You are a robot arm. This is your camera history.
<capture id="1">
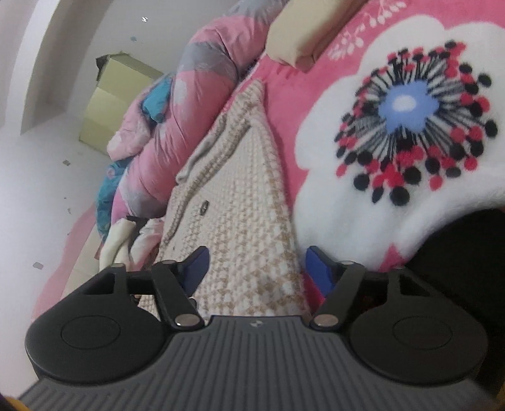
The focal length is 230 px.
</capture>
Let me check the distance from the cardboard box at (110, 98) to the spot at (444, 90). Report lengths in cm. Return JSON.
{"answer_cm": 270.8}
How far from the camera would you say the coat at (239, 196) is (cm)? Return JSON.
{"answer_cm": 29.1}
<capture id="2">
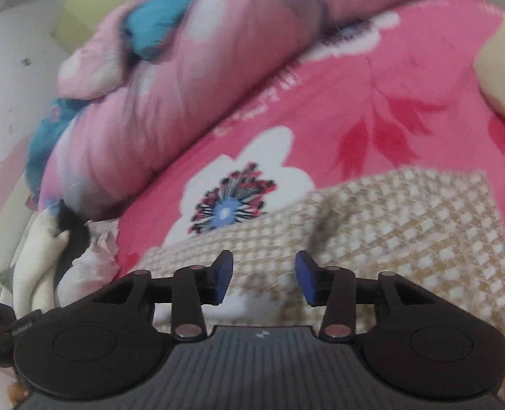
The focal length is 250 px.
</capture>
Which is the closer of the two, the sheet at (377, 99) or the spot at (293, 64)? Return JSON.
{"answer": "sheet at (377, 99)"}
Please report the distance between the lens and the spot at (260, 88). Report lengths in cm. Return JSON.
{"answer_cm": 44.3}
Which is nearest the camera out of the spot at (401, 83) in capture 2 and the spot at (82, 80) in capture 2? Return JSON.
{"answer": "spot at (401, 83) in capture 2"}
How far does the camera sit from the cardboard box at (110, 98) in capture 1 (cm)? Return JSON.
{"answer_cm": 201.0}
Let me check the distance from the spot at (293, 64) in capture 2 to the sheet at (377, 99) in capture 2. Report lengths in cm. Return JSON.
{"answer_cm": 23.3}
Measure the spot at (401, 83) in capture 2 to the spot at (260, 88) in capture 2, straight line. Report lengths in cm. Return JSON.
{"answer_cm": 26.9}
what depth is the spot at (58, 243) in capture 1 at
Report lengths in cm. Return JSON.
{"answer_cm": 130.5}
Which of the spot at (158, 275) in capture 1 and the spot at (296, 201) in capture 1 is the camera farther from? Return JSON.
{"answer": "spot at (296, 201) in capture 1"}
